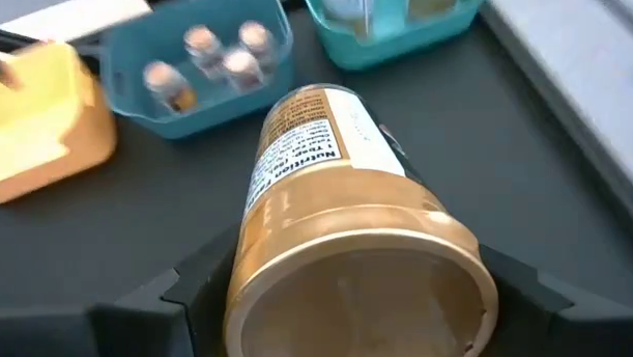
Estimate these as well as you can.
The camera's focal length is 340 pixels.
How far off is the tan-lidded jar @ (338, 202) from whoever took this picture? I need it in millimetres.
Roughly 64 mm.
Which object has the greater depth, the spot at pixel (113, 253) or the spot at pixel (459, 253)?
The spot at pixel (113, 253).
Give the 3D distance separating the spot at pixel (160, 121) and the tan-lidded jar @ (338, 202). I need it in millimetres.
Roughly 351 mm.
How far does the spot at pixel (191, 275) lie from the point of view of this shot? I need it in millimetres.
Roughly 70 mm.
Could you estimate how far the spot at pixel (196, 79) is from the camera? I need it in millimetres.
Roughly 435 mm.
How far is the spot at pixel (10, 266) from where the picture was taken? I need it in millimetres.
Roughly 373 mm.
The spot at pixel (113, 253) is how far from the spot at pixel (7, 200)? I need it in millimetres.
Roughly 179 mm.
